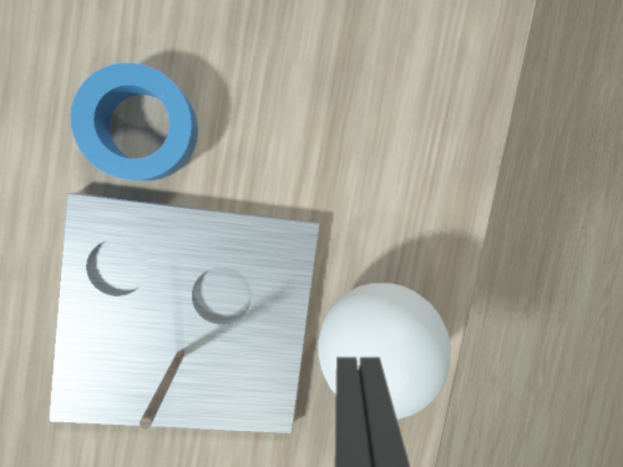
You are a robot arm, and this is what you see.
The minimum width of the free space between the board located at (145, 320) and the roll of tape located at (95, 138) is 0.4 inches.
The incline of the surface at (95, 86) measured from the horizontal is 0°.
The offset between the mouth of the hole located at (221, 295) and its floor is 0.2 inches.
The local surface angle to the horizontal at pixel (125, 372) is 0°.
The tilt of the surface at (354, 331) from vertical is 38°.
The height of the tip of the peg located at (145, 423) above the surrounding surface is 2.3 inches.
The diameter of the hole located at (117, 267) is 1.1 inches.
